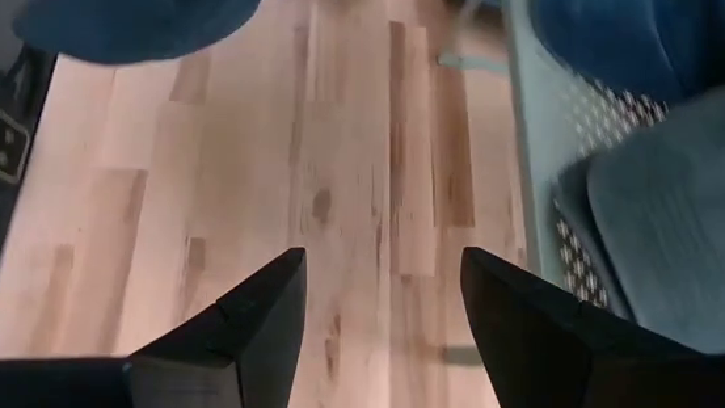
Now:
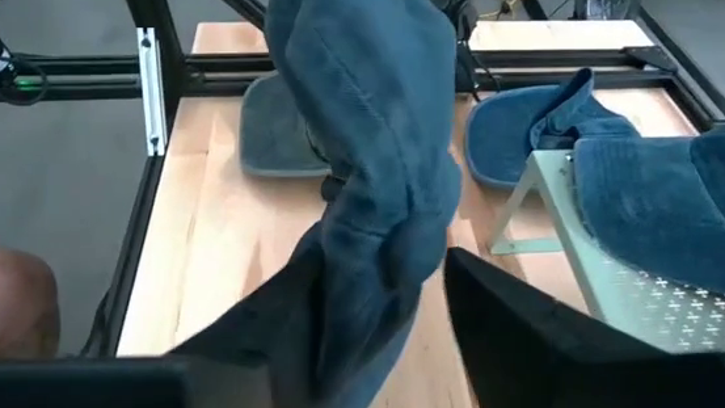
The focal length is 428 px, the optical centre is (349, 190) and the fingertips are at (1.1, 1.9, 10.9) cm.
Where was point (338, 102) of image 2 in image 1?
out of view
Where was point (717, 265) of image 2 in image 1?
[635, 70]
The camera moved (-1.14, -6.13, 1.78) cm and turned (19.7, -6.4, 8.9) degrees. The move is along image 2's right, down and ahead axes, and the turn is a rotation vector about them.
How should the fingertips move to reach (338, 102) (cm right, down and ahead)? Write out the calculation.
Match in image 1: out of view, so can't triangulate
Depth by eye ≈ 8.9 cm
Right of the camera = (x - centre x) * depth / focal length = (338 - 349) * 8.9 / 428 = -0.2 cm
Down from the camera = (y - centre y) * depth / focal length = (102 - 190) * 8.9 / 428 = -1.8 cm
From the fingertips = (right, down, depth) - fingertips = (-0.2, -1.8, 8.9) - (1.1, 1.9, 10.9) = (-1.3, -3.7, -2.0) cm
Between the fingers? no
